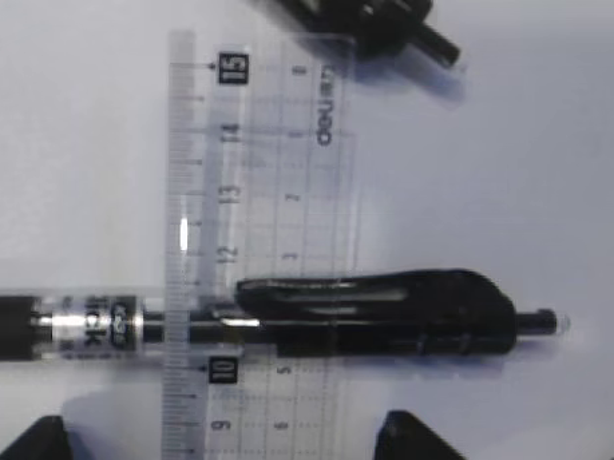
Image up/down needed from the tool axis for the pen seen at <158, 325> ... up
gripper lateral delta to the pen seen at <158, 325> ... 11 millimetres to the left
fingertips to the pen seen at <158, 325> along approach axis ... 6 millimetres
